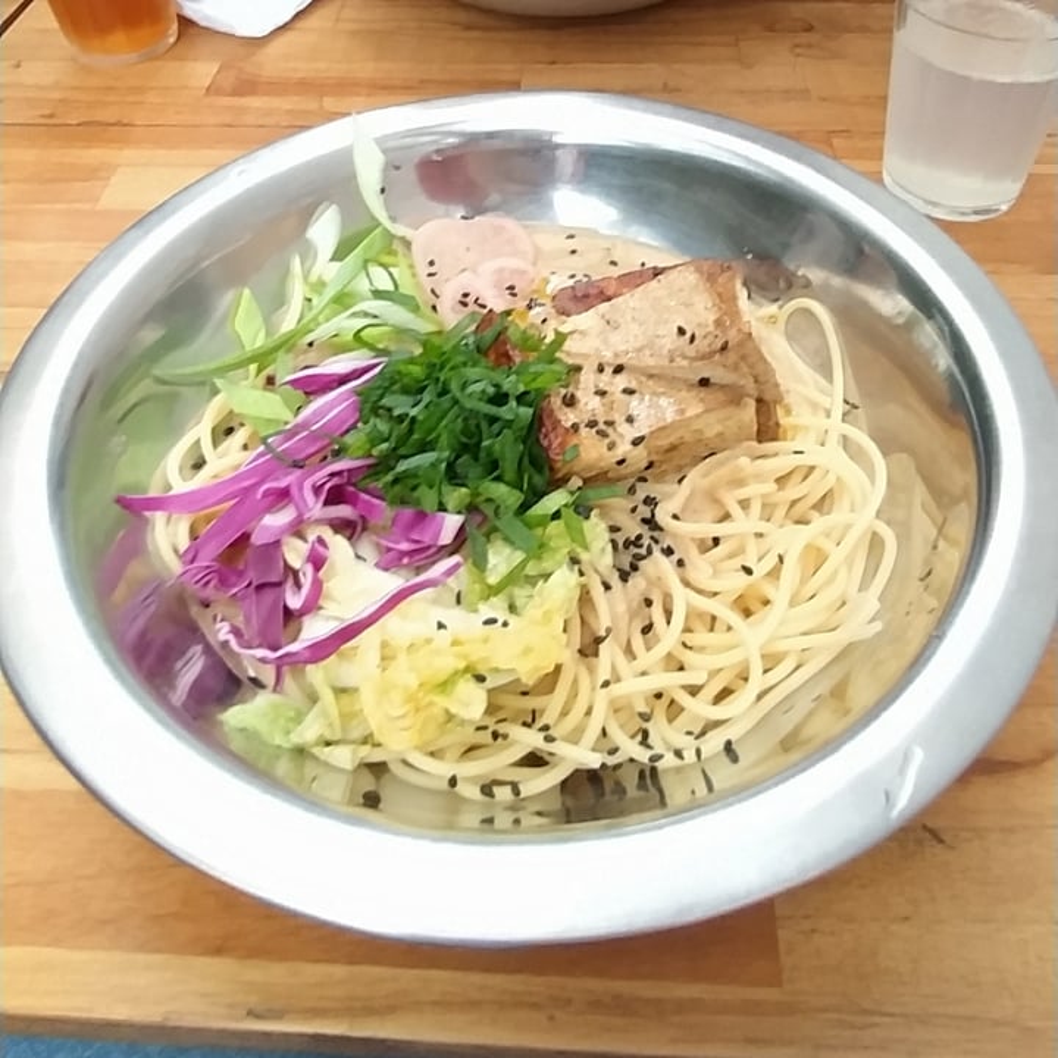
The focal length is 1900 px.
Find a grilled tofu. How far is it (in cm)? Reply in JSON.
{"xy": [659, 375], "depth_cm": 42.0}
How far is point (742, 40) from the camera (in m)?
0.58
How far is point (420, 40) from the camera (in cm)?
58.3
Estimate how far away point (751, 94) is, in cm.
55.8
